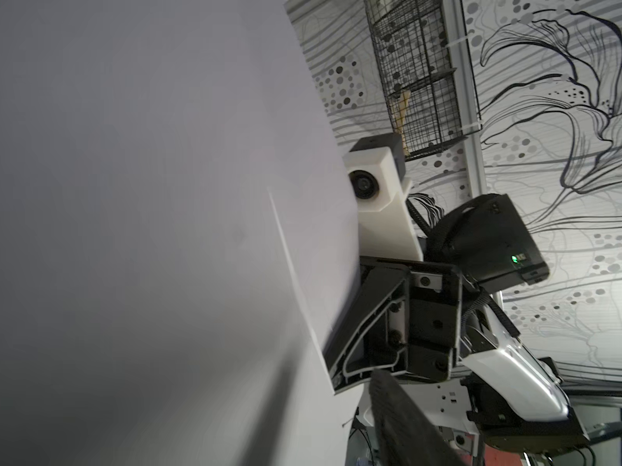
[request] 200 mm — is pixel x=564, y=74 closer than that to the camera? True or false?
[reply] false
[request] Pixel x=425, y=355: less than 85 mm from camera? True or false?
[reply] false
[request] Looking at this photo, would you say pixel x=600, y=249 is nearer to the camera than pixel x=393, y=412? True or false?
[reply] false
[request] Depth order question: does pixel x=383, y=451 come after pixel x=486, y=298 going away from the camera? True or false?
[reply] false
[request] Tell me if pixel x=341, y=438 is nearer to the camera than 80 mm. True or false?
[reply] false
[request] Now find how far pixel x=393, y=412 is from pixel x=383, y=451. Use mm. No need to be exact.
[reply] about 19 mm
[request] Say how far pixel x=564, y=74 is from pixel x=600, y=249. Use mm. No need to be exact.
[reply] about 350 mm
